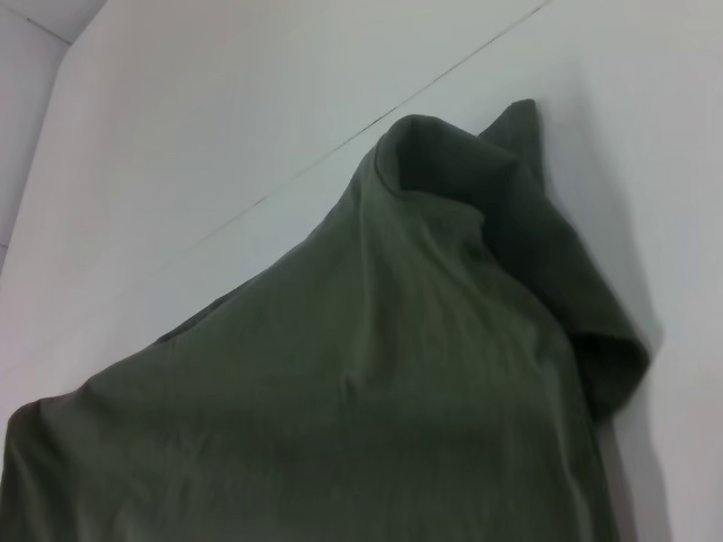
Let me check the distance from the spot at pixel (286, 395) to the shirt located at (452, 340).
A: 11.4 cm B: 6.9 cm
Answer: A
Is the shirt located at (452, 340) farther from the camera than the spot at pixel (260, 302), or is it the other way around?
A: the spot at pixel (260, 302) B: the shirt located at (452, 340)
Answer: A
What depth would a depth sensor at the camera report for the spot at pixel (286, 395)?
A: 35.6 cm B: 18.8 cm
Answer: A
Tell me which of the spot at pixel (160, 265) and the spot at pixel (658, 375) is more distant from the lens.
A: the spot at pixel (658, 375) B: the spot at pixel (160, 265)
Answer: B
